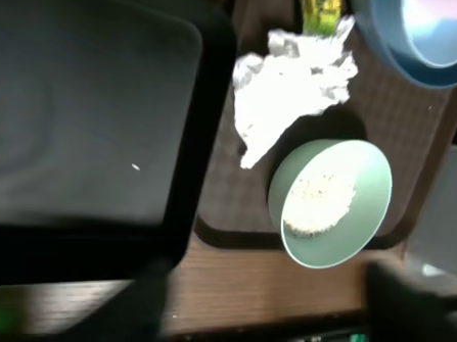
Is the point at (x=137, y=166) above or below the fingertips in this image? Above
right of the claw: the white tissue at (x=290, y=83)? Yes
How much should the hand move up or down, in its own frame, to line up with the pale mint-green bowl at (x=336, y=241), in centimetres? down 14.5
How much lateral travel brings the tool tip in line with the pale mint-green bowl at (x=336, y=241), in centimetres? right 7.1
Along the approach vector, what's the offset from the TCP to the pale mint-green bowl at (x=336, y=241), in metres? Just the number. 0.188
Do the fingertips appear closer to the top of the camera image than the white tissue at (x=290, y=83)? No
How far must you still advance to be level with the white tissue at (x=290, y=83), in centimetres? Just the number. 17.6
